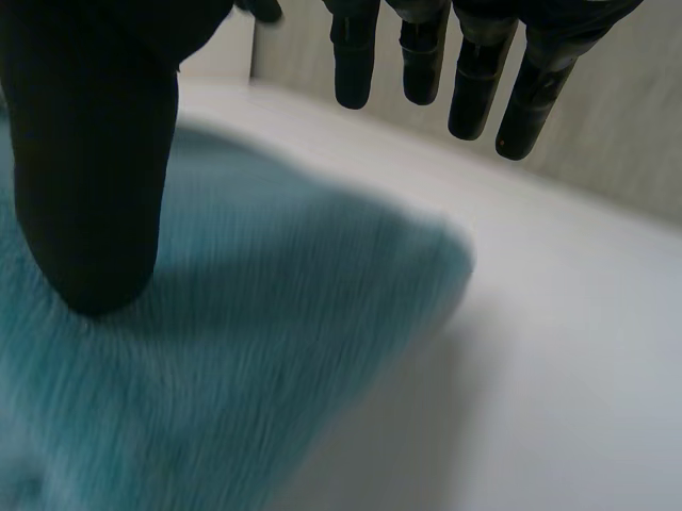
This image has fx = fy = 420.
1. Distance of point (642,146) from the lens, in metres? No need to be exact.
The distance from the camera to point (642,146) is 0.51 metres.
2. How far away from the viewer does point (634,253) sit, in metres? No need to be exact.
Point (634,253) has a depth from the camera of 0.50 metres.
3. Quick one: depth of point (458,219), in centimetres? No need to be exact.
From where the picture was taken, point (458,219) is about 49 centimetres away.
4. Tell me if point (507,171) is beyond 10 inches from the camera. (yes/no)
yes
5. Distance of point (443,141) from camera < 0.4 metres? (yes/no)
no
